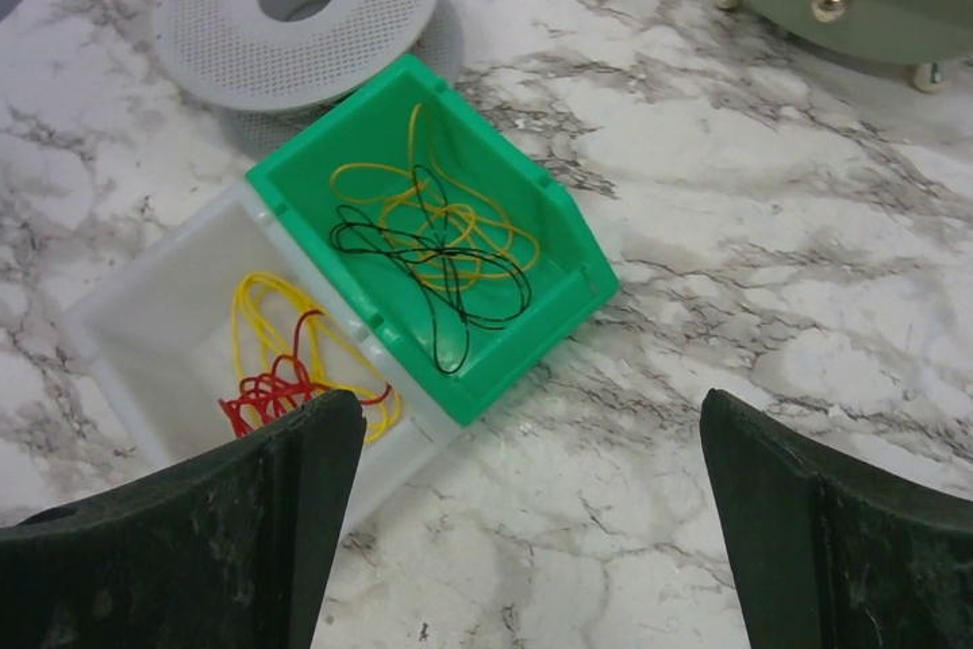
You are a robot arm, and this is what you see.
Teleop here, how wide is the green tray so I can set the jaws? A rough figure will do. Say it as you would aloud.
five inches
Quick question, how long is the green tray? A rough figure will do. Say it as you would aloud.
seven inches
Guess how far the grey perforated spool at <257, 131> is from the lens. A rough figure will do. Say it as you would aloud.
seventeen inches
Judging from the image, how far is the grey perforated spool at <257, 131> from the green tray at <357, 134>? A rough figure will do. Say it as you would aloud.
six inches
